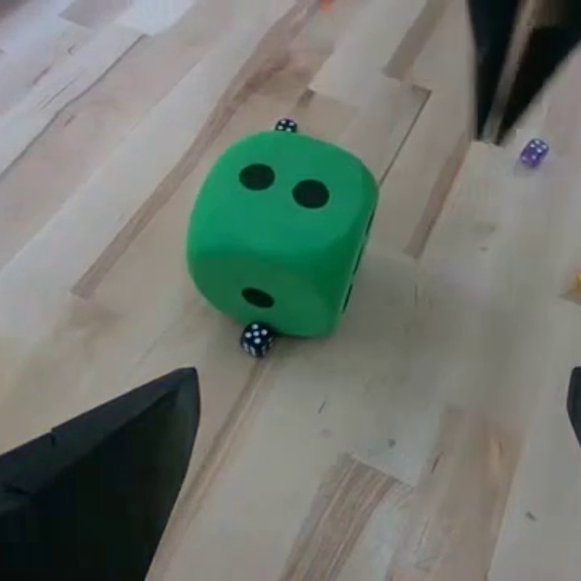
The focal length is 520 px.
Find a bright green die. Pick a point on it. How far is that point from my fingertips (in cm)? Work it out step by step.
Where the fingertips would meet: pixel (388, 386), depth ≈ 11.0 cm
Bright green die: pixel (283, 210), depth ≈ 23.5 cm
Ahead = object depth − fingertip depth = 23.5 − 11.0 = 12.5 cm
Right of the fingertips ≈ -3.6 cm
Down from the fingertips ≈ -5.7 cm
Straight-line distance = √(ahead² + right² + down²) = √(12.5² + (-3.6)² + (-5.7)²) = 14.2 cm
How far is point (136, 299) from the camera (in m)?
0.298
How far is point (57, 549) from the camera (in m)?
0.062
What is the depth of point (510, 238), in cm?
33.8
